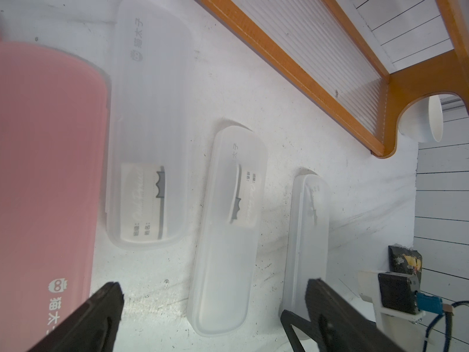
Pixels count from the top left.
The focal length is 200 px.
the label @ (143, 177) depth from viewpoint - 18.7 cm
camera-to-labelled frosted case @ (225, 260) distance - 23.1 cm
the pink pencil case @ (27, 196)–the labelled frosted case @ (225, 260) distance - 19.2 cm
breadth of the label @ (143, 177) - 3.9 cm
